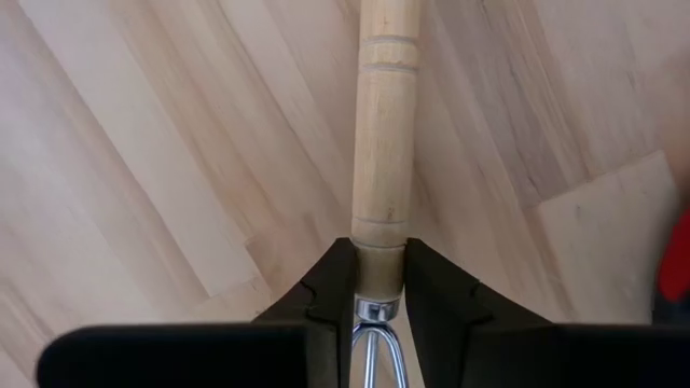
How much distance separates the camera from the wooden tool handle at column 389, row 30? -> About 0.092 meters.
Alignment to the wooden tool handle at column 389, row 30, two components please: lateral and vertical. -> 0.001 meters to the right, 0.065 meters up.
